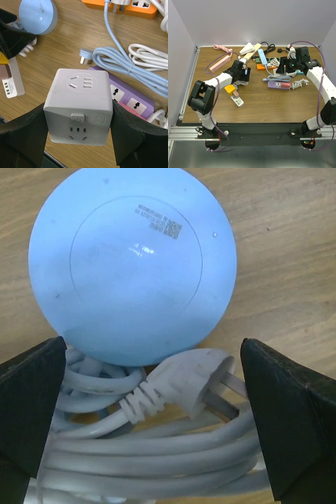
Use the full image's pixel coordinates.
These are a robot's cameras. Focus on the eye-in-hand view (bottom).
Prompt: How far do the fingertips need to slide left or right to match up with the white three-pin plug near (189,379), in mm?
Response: Laterally, the white three-pin plug near (189,379) lies away from the gripper tips by 16 millimeters to the right.

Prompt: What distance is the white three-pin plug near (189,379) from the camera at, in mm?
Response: In camera coordinates, the white three-pin plug near (189,379) has a depth of 143 millimeters.

